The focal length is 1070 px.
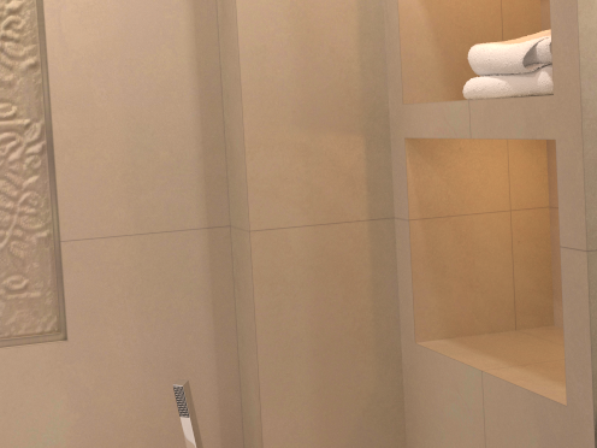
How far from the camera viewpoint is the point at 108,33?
2.50 meters

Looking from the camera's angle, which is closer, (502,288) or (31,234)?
(31,234)

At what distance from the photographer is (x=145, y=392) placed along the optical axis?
260 centimetres

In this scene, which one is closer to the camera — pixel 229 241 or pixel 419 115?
pixel 419 115

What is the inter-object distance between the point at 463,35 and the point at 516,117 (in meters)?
0.54

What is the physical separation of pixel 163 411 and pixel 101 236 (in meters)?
0.46

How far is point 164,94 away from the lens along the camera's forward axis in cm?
256

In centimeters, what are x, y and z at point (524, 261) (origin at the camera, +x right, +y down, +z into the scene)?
(54, 9, 268)

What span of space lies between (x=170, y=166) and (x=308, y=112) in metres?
0.36

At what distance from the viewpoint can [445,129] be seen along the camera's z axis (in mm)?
2351

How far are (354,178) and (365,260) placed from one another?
20 centimetres

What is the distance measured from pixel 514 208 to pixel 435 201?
8.4 inches

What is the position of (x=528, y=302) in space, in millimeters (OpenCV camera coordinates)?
(558, 191, 2690)

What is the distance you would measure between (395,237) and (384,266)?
0.25 ft

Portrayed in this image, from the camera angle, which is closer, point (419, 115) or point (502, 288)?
point (419, 115)

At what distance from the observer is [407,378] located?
2650 millimetres

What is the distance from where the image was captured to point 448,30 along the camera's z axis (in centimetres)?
256

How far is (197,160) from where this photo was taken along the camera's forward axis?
8.53 ft

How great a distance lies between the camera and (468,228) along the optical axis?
8.59 ft

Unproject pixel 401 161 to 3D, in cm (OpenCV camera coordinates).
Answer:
(24, -15, 257)

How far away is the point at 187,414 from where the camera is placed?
2.44 metres
